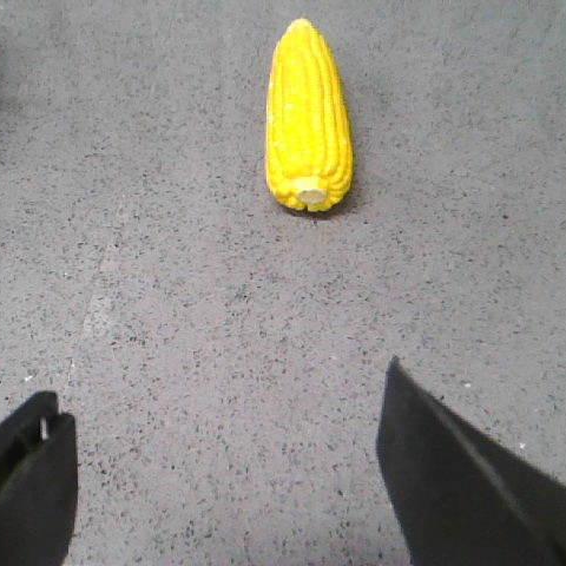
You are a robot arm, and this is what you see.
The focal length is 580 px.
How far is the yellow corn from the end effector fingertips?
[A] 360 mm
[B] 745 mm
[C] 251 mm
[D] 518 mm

[C]

